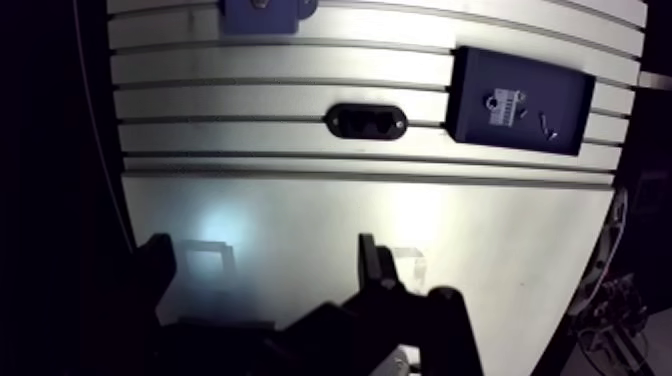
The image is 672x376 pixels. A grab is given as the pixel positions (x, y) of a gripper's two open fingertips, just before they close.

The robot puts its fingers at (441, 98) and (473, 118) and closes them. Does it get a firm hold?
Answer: Yes

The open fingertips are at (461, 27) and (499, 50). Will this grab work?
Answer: No

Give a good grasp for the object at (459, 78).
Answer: [[441, 136], [472, 115]]

